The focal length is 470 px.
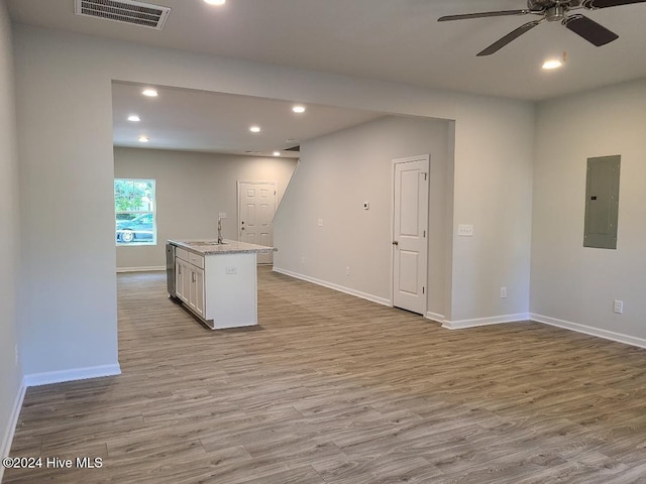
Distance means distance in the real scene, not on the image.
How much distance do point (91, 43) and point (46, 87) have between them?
0.48 metres

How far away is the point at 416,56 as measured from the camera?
402 cm

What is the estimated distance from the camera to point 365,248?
7.14 m

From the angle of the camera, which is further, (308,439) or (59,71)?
(59,71)

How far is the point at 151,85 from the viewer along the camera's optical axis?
3824 millimetres

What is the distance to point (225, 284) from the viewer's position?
5258mm

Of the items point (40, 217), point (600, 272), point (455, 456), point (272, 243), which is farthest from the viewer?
point (272, 243)

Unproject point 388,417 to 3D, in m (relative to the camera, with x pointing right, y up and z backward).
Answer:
(0.42, -1.14, -3.00)

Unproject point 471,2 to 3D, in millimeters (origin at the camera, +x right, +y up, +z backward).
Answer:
(956, 1539, -2986)

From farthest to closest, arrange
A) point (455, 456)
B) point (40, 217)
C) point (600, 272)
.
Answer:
point (600, 272), point (40, 217), point (455, 456)

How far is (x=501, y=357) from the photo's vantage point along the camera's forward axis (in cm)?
430

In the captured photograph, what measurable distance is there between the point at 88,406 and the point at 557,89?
5324 mm

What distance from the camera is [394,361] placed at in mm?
4152

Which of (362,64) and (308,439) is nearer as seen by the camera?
(308,439)

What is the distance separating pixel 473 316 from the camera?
5.50 meters

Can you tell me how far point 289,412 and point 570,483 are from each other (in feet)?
5.40

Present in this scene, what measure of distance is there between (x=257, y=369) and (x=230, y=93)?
7.93 feet

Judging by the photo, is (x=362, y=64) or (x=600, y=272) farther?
(x=600, y=272)

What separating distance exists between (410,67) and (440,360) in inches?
106

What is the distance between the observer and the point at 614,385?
3.61m

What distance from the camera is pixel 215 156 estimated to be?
10.8 m

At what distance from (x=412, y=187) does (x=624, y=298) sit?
2682 mm

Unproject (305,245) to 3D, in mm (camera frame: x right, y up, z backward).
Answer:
(-344, -69, -9055)
